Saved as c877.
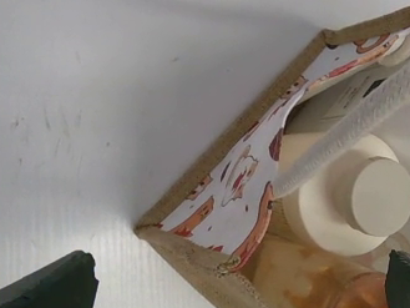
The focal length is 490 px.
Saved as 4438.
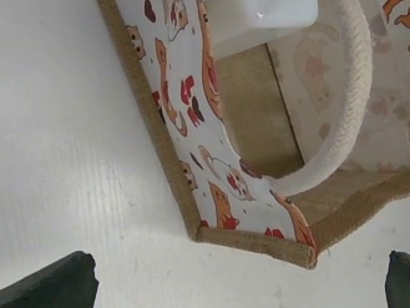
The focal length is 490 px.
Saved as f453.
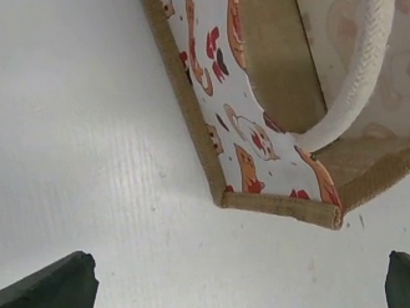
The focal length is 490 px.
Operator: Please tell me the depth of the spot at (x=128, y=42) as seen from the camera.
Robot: Its depth is about 0.368 m.
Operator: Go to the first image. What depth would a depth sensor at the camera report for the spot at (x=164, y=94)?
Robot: About 0.357 m.
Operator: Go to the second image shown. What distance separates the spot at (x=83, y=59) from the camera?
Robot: Roughly 0.366 m.
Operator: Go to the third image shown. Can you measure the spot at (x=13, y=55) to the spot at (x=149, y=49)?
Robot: Close to 0.093 m.
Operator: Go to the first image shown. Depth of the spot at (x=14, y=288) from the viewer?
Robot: I'd estimate 0.110 m.
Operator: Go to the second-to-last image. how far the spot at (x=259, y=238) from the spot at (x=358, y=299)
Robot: About 0.236 m, straight-line.
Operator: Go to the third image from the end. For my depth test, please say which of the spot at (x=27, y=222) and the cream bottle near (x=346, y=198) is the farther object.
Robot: The spot at (x=27, y=222) is further away.
